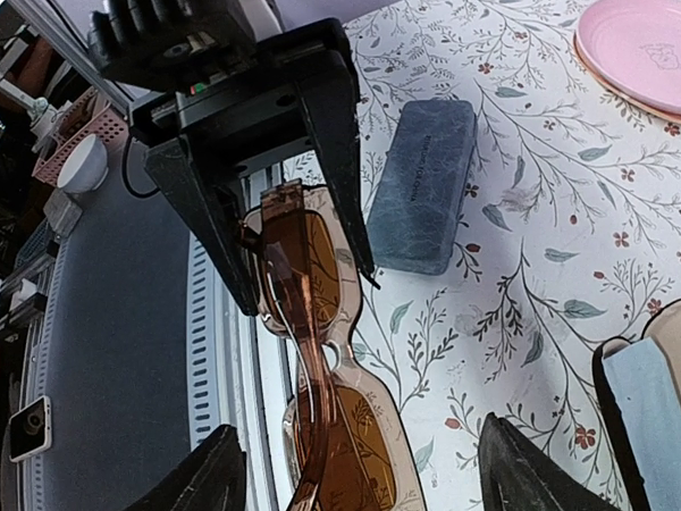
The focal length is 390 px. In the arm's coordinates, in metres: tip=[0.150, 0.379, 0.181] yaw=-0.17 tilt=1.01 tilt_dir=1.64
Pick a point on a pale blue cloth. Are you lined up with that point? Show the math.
Pale blue cloth: pixel (636, 371)
Spot straight below the gripper: (396, 443)
Gap right in the picture ≈ 0.123 m
Gap up in the picture ≈ 0.022 m
Picture right, in the arm's axes = (cos(yaw), sin(yaw)) = (cos(-0.17), sin(-0.17)) = (0.986, -0.169)
Picture up, in the arm's axes = (-sin(yaw), cos(yaw)) = (0.169, 0.986)
Move = gap right × picture right + gap up × picture up = 0.123 × (0.986, -0.169) + 0.022 × (0.169, 0.986) = (0.125, 0.001) m
Target = tip + move = (0.150, 0.379) + (0.125, 0.001) = (0.275, 0.380) m
Distance to move = √(0.125² + 0.001²) = 0.125 m
Lined up (within 0.02 m)? 0.125 ≥ 0.02, so no
